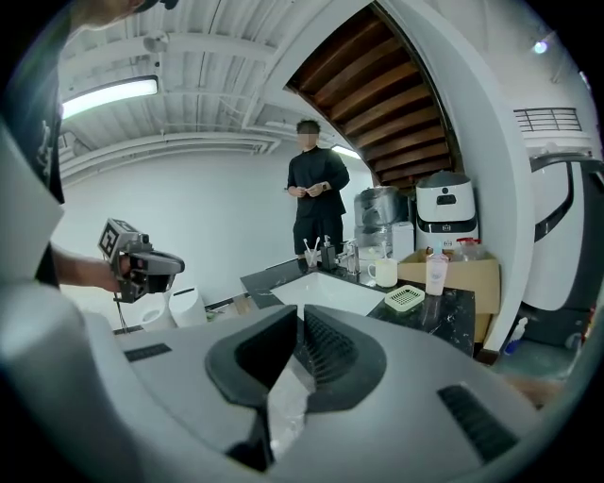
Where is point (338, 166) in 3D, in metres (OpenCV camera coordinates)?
(0.323, -0.630, 1.179)

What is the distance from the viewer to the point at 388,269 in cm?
47.3

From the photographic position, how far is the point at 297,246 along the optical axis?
135.8 cm

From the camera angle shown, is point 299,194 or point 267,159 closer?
point 299,194

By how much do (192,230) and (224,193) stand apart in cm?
77.4

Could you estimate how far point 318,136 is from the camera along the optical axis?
1212 millimetres

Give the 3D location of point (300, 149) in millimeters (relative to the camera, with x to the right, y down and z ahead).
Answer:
(-37, -2033, 3010)

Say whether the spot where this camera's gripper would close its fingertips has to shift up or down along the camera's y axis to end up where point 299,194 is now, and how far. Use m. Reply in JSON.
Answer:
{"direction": "up", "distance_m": 0.417}

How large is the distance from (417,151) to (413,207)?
81.0 cm

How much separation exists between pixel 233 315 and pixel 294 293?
69.52 inches

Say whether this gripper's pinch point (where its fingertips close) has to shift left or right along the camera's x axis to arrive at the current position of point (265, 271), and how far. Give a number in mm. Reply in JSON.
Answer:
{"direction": "left", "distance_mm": 230}

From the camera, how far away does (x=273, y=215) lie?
264.4cm

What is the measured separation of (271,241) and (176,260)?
242.6 cm

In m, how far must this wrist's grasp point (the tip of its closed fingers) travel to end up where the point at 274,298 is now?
0.514

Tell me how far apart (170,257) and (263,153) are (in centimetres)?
286.3

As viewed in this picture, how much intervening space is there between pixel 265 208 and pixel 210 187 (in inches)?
39.70

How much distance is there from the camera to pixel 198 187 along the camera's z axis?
6.162ft

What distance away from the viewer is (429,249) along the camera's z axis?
0.937 meters

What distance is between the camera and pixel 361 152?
1933 millimetres

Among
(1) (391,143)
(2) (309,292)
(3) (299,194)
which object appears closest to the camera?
(2) (309,292)

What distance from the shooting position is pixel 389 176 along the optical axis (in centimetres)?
216.0

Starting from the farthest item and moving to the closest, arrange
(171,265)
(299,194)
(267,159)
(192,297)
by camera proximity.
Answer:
(267,159) → (192,297) → (299,194) → (171,265)

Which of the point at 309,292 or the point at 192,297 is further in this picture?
the point at 192,297

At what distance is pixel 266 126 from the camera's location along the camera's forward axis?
1.817m

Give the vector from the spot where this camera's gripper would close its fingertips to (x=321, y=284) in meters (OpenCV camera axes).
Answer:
(0.099, 0.174, 0.552)

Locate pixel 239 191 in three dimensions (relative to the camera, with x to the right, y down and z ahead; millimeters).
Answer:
(-1077, -788, 2267)
